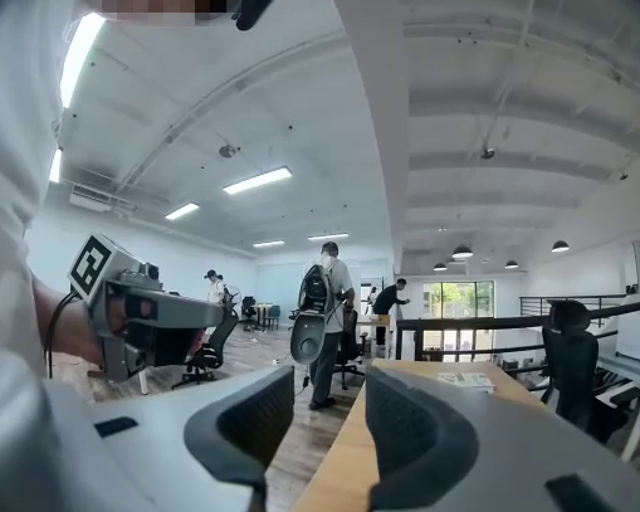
What distance separates the point at (258, 213) from the camera? Use m. 5.44 meters.
What distance separates the point at (397, 243) from the camera? Use m. 3.28 meters.
What distance separates the point at (358, 379) from the camera? Use m. 2.32 meters.
What distance separates the point at (214, 308) from the camera? Use m. 0.18 meters.
